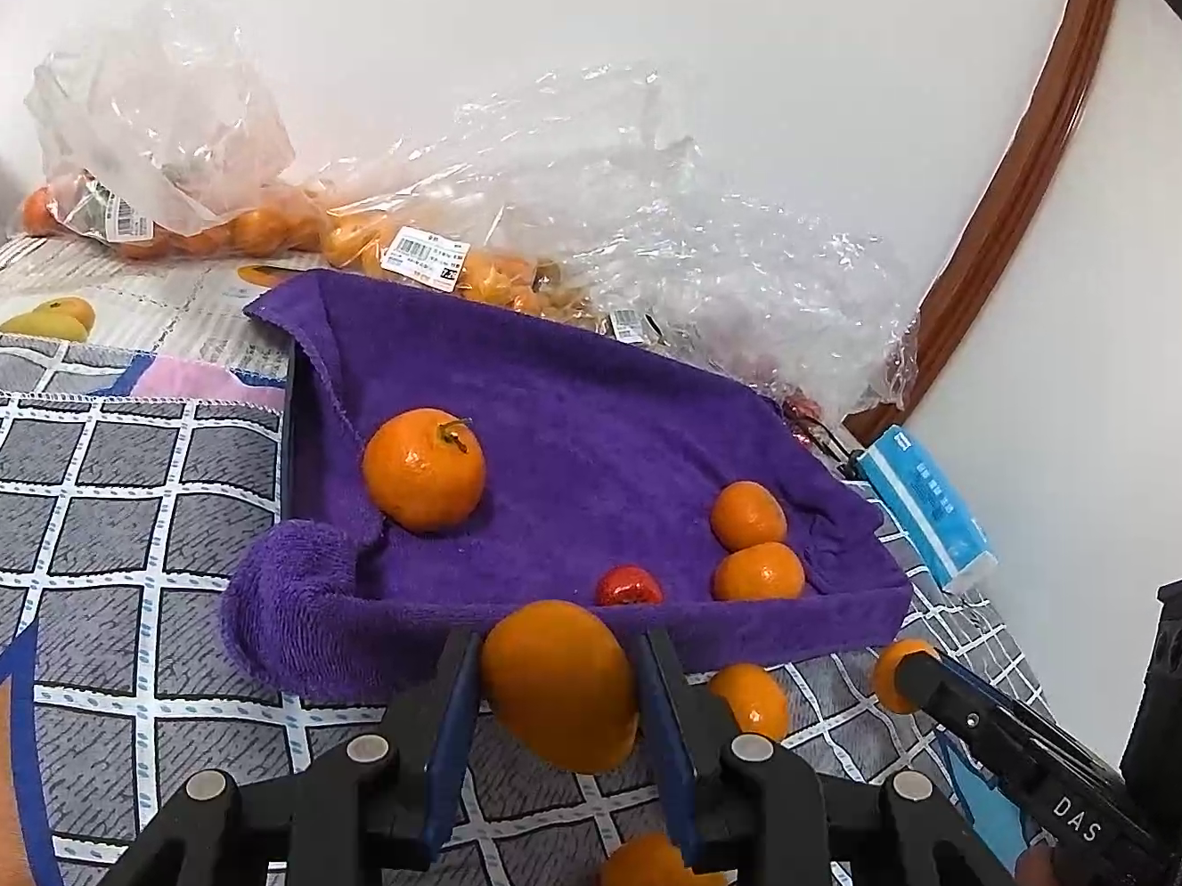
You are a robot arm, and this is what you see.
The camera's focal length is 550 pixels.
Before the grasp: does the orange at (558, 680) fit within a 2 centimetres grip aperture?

No.

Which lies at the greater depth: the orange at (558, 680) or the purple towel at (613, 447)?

The purple towel.

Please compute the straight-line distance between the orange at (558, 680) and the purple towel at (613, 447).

0.210 metres.

